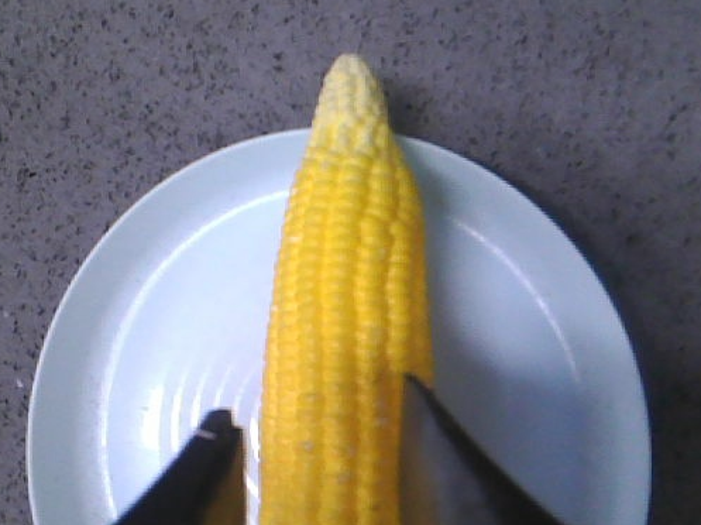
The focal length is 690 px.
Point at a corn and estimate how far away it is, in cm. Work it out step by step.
Pixel: (349, 321)
Edges: (268, 336), (428, 343)
Size in pixels = sqrt((428 - 268)**2 + (343 - 336)**2) = 160 px
Physical size ~ 4.3 cm
Depth = focal length * physical size / size in pixels = 690 * 4.3 / 160 = 18.5 cm
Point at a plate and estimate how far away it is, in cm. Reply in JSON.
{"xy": [157, 335], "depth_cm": 23.4}
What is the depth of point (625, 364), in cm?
18.5
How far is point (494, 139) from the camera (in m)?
0.222
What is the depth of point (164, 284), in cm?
23.6
